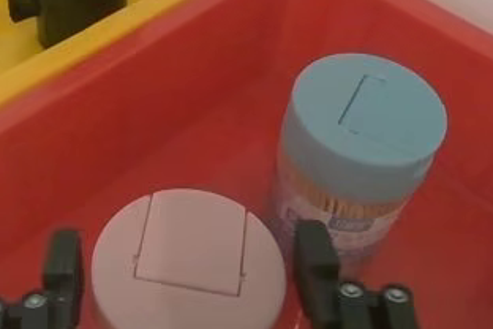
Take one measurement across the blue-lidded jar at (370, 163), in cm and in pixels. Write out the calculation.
Actual size ≈ 4.4 cm
Edges: (281, 142), (424, 176)
Size in pixels = √((424 - 281)² + (176 - 142)²) = 147 px
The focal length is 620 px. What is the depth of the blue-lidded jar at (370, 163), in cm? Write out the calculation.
Distance from the camera = focal length × actual size / size in pixels = 620 × 4.4 / 147 = 18.6 cm
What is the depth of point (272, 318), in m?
0.155
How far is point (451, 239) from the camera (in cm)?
25.6
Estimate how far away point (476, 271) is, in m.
0.247
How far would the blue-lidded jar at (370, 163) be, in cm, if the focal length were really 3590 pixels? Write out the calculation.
Distance from the camera = focal length × actual size / size in pixels = 3590 × 4.4 / 147 = 107.5 cm
